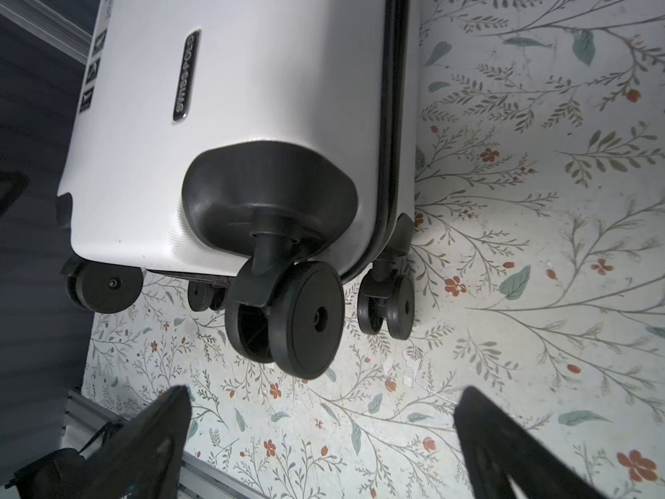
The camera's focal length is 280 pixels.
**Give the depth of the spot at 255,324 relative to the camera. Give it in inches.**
The camera is 5.7 in from the spot at 255,324.

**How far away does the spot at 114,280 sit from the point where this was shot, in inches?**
Somewhere near 10.7 in.

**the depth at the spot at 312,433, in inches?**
Its depth is about 13.0 in.

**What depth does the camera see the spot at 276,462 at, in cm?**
Depth: 34.7 cm.

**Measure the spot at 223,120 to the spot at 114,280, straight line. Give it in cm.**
Estimated: 22.7 cm.

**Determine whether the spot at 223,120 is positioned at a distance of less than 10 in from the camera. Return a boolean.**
true

